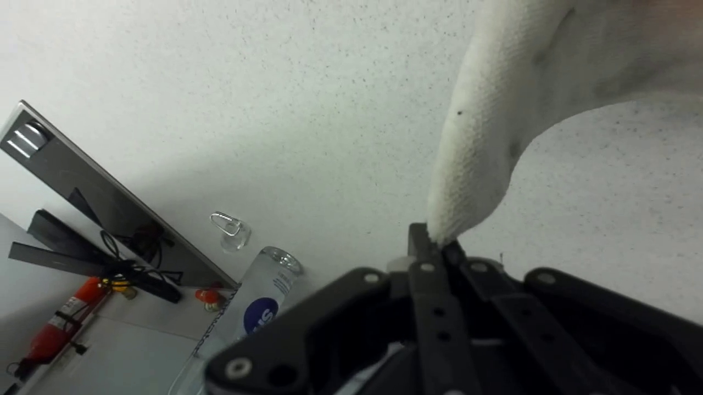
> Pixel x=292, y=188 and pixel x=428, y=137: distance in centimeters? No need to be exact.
Roughly 21 centimeters.
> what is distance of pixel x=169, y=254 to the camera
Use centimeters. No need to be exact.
About 88 centimeters.
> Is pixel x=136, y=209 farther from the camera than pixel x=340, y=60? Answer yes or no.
Yes
